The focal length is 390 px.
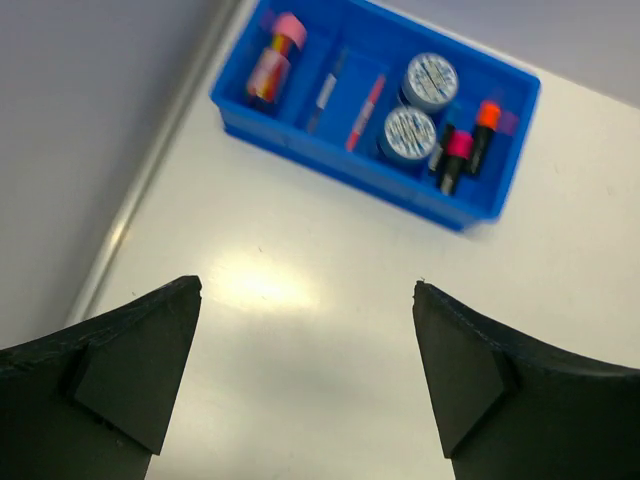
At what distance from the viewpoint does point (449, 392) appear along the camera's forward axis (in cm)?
10.5

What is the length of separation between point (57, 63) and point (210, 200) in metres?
0.21

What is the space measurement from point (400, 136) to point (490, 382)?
0.40 metres

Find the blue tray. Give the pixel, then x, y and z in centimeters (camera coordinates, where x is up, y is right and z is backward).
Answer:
(330,159), at (9.7, 1.2, -45.3)

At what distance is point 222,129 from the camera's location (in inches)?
19.80

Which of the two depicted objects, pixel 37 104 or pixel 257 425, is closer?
pixel 37 104

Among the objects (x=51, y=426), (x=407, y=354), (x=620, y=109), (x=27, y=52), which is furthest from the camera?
(x=620, y=109)

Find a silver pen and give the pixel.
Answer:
(325, 90)

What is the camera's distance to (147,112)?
19.06 inches

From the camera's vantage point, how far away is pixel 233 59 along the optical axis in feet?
1.42

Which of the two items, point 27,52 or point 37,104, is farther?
point 37,104

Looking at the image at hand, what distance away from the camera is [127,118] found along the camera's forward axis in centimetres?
44.7

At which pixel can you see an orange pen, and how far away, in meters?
(366, 112), 0.516 meters

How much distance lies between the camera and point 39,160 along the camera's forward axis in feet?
1.12

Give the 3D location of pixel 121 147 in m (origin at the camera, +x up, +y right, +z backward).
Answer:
(0.112, -0.232, -0.455)

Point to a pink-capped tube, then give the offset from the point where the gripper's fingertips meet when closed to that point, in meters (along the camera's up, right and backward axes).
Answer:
(272,62), offset (0.238, -0.052, -0.327)

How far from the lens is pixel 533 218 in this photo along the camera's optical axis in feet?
1.73

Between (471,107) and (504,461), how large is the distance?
54.1cm

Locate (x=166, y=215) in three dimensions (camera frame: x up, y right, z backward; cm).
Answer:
(3.4, -18.7, -47.7)

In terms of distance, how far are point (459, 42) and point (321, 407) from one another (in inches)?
18.22

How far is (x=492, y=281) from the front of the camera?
50.6 cm
